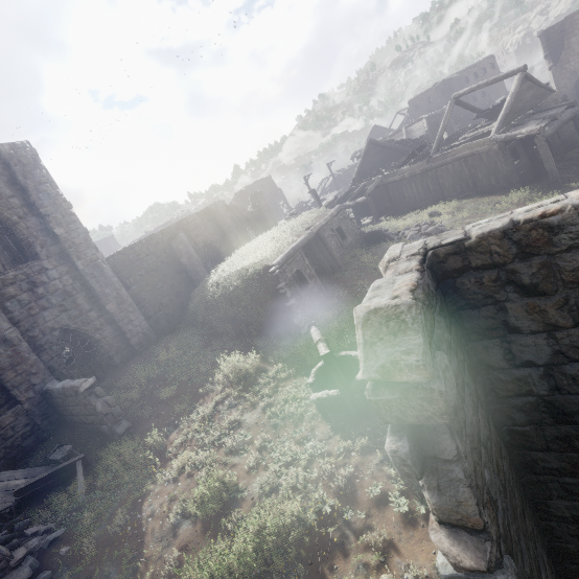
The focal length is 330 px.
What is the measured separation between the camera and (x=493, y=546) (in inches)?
108

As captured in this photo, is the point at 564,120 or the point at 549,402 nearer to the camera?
the point at 549,402

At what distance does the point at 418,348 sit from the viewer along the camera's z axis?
2479 mm

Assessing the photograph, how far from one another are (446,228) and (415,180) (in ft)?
30.4

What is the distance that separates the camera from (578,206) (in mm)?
2916

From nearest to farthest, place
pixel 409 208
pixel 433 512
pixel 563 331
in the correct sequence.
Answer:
pixel 433 512
pixel 563 331
pixel 409 208

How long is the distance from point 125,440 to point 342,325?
8.38m

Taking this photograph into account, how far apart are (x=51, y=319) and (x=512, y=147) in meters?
26.6

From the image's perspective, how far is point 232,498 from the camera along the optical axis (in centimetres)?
790

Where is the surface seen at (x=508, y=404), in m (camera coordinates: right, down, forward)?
(2.56, 1.34, 4.09)

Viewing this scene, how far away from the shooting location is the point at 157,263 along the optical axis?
18432 mm

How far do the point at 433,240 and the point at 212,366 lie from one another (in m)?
11.3

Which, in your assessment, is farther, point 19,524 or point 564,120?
point 564,120

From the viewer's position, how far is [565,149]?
23.6 metres

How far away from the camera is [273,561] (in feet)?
21.5

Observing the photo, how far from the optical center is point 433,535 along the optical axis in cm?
299

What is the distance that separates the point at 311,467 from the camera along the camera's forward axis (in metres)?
8.05

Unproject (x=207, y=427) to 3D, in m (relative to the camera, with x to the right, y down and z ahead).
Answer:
(-2.52, 4.20, 10.33)

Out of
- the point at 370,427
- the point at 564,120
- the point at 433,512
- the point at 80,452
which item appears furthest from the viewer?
the point at 564,120

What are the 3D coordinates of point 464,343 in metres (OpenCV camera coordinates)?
(1.96, 0.59, 3.86)

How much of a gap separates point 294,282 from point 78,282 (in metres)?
9.84

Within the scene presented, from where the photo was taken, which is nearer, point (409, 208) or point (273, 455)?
point (273, 455)

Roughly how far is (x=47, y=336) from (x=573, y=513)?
1623 centimetres
